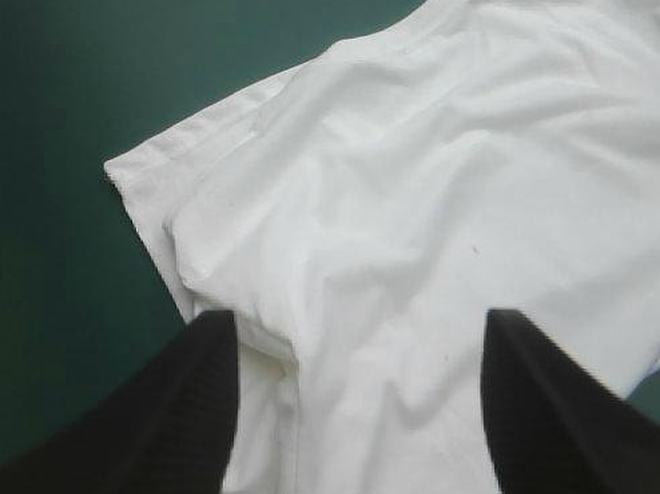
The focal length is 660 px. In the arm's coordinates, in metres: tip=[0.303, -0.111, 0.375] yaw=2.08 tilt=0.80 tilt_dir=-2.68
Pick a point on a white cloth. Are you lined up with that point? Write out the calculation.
White cloth: at (559, 147)
Where the gripper would land, going straight down: (340, 449)
Gap right in the picture ~ 0.162 m
Gap up in the picture ~ 0.204 m
Picture right, in the arm's axes = (cos(yaw), sin(yaw)) = (cos(2.08), sin(2.08)) = (-0.487, 0.873)
Picture up, in the arm's axes = (-sin(yaw), cos(yaw)) = (-0.873, -0.487)
Move = gap right * picture right + gap up * picture up = 0.162 * (-0.487, 0.873) + 0.204 * (-0.873, -0.487) = (-0.257, 0.042) m
Target = tip + move = (0.303, -0.111) + (-0.257, 0.042) = (0.046, -0.069) m
Distance to move = sqrt((-0.257)**2 + 0.042**2) = 0.260 m
Lined up (within 0.02 m)? 0.260 >= 0.02, so no
